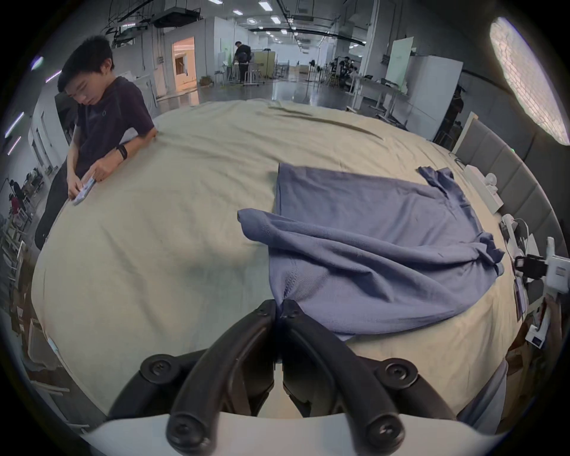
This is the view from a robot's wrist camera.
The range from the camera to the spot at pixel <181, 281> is 0.175 meters.
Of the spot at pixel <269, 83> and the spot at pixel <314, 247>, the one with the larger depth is the spot at pixel <269, 83>.
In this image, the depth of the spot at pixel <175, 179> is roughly 0.283 meters.
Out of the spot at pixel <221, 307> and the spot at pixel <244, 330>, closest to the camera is the spot at pixel <244, 330>.
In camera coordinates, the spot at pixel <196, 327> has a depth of 0.147 meters.
